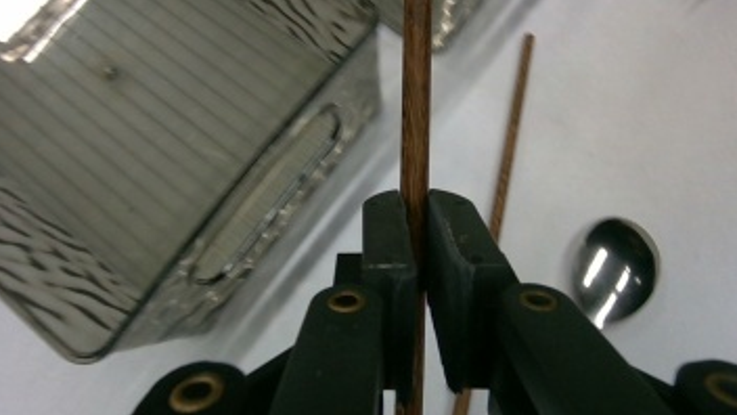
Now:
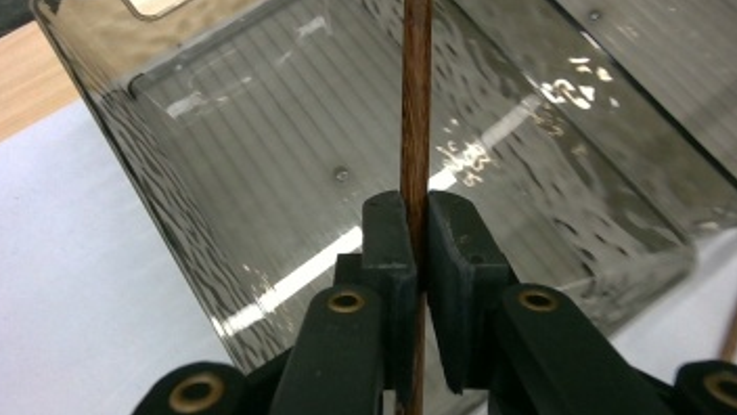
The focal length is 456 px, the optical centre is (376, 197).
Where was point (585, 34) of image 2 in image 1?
out of view
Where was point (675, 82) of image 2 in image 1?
out of view
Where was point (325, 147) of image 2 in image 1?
[90, 52]
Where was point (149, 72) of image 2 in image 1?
out of view
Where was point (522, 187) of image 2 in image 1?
[290, 32]
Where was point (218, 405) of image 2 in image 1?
on the gripper
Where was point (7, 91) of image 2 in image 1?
out of view
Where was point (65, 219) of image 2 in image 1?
out of view
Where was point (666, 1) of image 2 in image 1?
out of view
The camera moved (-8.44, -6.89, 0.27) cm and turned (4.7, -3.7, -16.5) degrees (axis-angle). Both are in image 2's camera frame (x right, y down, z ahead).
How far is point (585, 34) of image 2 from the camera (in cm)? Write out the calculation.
In image 1: out of view, so can't triangulate
Estimated depth ≈ 18.9 cm
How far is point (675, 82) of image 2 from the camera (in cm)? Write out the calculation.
In image 1: out of view, so can't triangulate
Estimated depth ≈ 26.4 cm
